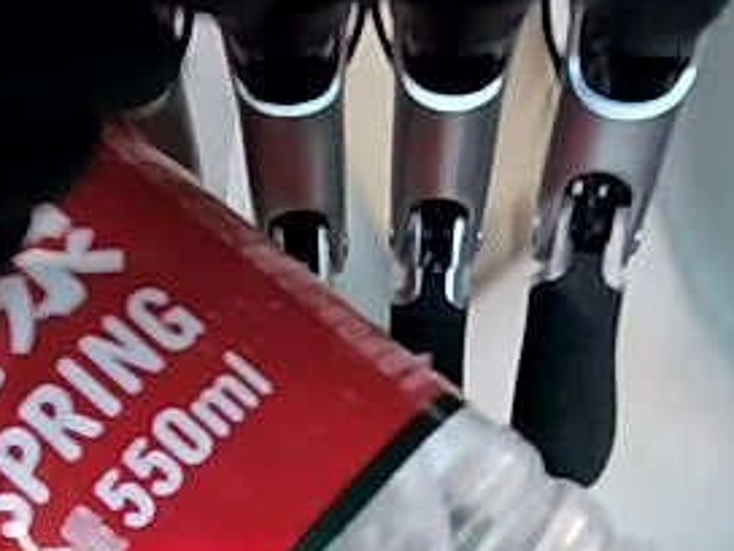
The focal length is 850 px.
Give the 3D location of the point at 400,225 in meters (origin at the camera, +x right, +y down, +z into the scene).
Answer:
(0.005, -0.007, 0.135)

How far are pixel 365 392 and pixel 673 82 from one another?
0.05 m

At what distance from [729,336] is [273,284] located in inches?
15.71

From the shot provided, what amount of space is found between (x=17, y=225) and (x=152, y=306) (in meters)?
0.02

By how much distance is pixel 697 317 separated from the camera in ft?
1.39

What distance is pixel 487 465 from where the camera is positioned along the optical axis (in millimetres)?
68

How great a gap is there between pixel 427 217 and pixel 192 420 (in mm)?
67

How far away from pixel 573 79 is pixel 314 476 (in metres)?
0.05

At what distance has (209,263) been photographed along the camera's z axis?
75mm

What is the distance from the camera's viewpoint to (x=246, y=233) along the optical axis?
0.275 ft

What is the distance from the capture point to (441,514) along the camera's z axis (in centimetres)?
6.4

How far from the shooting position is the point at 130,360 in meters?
0.07

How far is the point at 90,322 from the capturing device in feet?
0.23

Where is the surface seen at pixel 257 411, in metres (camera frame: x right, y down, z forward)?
(-0.008, 0.011, 0.066)

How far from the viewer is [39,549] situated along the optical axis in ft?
0.21

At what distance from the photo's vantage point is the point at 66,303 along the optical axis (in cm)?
7.0

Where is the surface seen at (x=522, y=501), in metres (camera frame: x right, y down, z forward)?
(0.013, 0.018, 0.067)
